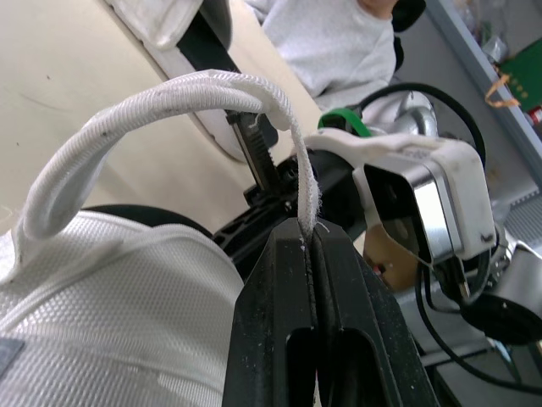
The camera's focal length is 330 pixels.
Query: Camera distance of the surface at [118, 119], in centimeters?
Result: around 6.5 cm
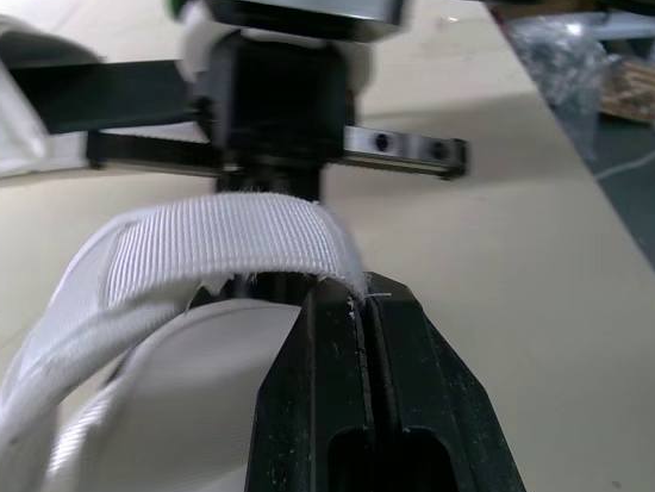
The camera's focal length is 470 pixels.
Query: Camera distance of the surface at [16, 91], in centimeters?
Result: around 23.9 cm
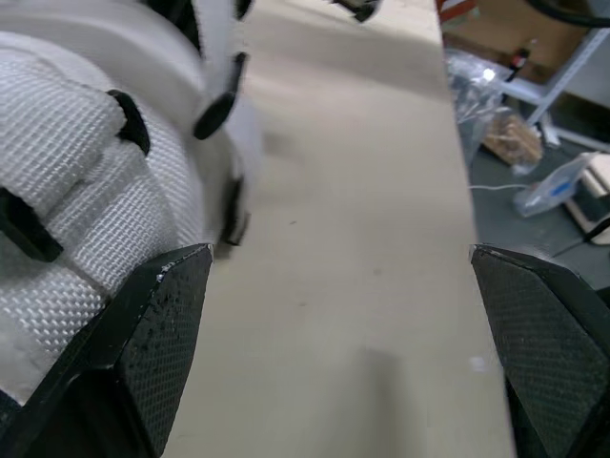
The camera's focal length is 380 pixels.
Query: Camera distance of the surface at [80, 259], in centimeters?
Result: around 6.8 cm
